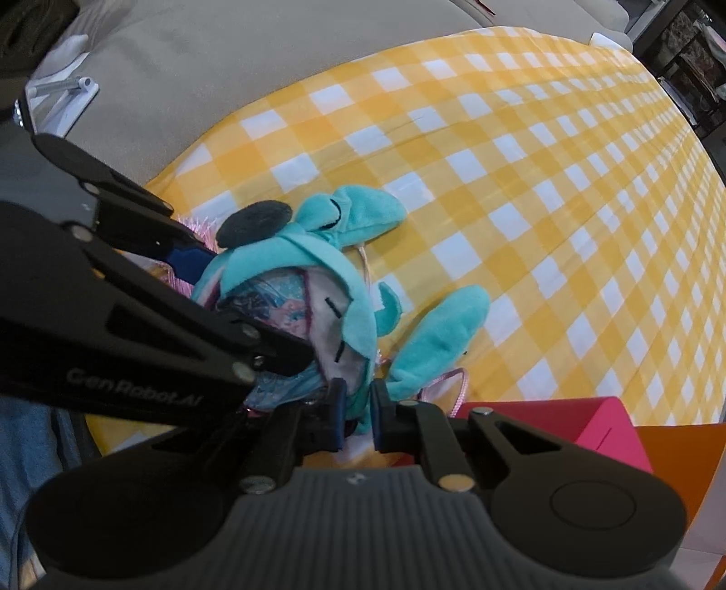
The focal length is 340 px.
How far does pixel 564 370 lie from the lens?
8.57 inches

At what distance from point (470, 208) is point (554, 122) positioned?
0.631 feet

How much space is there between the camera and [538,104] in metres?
0.293

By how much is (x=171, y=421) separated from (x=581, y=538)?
92 millimetres

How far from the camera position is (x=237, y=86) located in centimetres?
24.7

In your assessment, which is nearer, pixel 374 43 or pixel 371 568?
pixel 371 568

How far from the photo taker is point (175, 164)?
8.61 inches

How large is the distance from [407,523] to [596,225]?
1.066 feet

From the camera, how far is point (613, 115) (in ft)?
1.083

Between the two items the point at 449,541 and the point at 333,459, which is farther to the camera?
the point at 333,459

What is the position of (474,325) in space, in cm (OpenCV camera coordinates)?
(6.5, 1.1, 18.6)

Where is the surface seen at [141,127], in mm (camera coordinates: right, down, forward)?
(-194, -158, 224)

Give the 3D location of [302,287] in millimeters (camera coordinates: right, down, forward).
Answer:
(-24, -8, 141)

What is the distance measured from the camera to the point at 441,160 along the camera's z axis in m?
0.244

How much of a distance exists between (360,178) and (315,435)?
18.7 cm

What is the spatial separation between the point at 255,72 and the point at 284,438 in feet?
1.048

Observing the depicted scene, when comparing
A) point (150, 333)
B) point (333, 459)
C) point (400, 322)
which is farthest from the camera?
point (400, 322)

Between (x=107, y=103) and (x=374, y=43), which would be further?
(x=374, y=43)

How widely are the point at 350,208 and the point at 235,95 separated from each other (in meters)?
0.177

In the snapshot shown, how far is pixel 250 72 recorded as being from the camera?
0.253 metres

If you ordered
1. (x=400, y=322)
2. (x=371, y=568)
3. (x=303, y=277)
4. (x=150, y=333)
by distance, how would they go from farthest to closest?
(x=400, y=322)
(x=303, y=277)
(x=150, y=333)
(x=371, y=568)

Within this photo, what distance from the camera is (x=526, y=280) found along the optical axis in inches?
9.04

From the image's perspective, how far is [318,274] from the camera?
14.1cm
